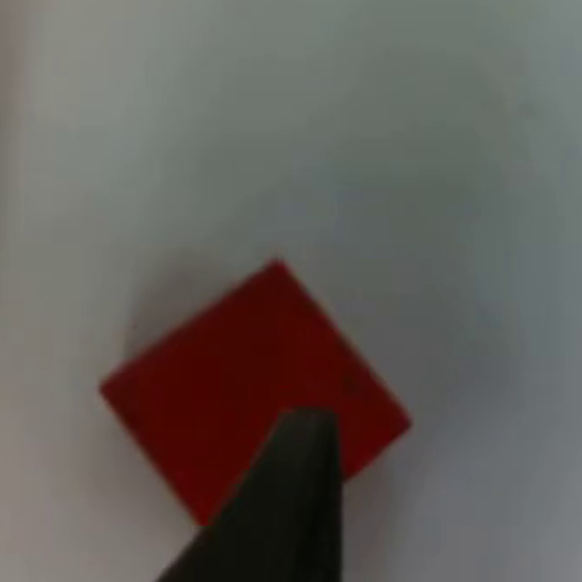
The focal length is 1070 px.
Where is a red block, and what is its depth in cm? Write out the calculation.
Pixel: (254, 387)
Edges: (162, 476), (347, 339)
Size in the image = sqrt((347 - 162)^2 + (476 - 339)^2) = 230 px
True size: about 4.9 cm
Distance = focal length * true size / size in the image = 1070 * 4.9 / 230 = 22.8 cm
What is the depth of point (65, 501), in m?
0.261
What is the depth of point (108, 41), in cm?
31.3
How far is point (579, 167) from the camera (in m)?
0.321
